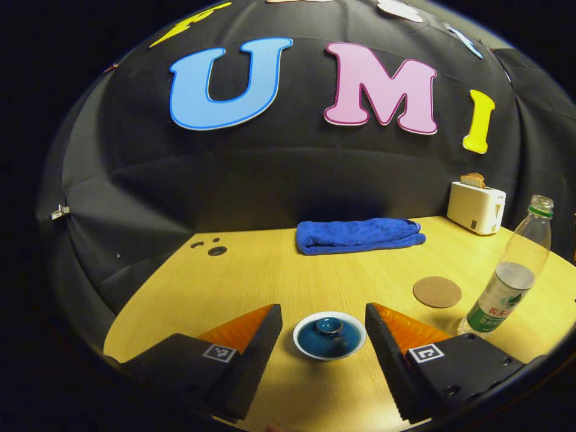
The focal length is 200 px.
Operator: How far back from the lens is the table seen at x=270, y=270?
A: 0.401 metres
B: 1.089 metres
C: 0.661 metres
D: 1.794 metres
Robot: A
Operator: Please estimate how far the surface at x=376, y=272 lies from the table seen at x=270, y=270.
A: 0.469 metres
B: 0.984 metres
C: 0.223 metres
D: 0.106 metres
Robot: C
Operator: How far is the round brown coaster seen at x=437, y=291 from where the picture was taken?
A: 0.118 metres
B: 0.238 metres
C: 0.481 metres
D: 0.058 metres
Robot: B
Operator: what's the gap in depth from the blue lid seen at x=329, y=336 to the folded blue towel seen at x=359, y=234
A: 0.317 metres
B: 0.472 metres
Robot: A
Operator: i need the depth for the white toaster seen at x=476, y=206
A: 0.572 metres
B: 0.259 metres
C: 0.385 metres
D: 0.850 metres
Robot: C
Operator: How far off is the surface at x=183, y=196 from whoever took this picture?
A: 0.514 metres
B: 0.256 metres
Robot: A
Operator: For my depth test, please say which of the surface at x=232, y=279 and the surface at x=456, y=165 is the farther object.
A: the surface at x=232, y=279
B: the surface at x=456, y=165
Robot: B
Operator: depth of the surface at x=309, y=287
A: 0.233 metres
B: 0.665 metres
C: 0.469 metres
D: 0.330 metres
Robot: D
